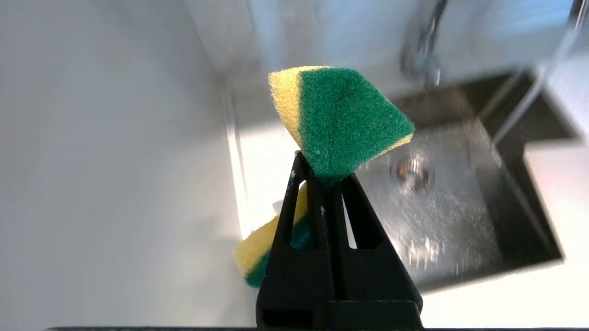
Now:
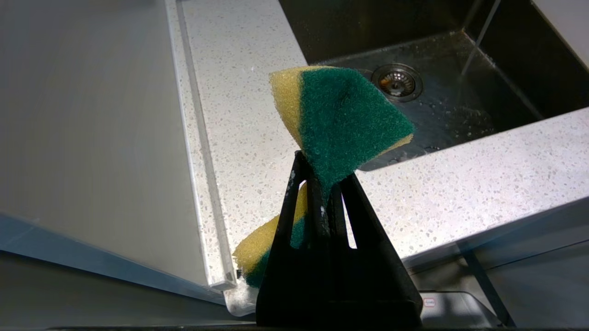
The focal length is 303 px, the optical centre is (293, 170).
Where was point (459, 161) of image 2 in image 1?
[438, 301]
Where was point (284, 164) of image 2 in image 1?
hidden
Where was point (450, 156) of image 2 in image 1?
[433, 296]
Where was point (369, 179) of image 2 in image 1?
hidden
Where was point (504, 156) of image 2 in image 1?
[472, 301]
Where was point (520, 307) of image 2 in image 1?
out of view
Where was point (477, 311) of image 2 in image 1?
out of view
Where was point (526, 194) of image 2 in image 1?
out of view
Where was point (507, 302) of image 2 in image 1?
out of view
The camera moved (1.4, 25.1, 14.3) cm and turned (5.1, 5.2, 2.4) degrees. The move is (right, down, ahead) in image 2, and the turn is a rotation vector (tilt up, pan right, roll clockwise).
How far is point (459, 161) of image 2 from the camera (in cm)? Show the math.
Same point in image 1: (438, 301)
Lens distortion: small
With the camera's turn undone = (438, 301) rotated by (-5.1, -5.2, -2.4) degrees = (417, 323)
Disparity in y = 323 - 161 = 162 px
Pixels from centre = 323 - 170 = 153 px
Depth = (focal length · move down - pixels from centre · move ahead) / disparity = (303 · 25.1 - 153 · 14.3) / 162 = (7605.3 - 2187.9) / 162 = 5417.4 / 162 = 33.4 cm
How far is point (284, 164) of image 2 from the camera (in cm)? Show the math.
Same point in image 1: hidden, so can't triangulate
Depth ≈ 31.9 cm
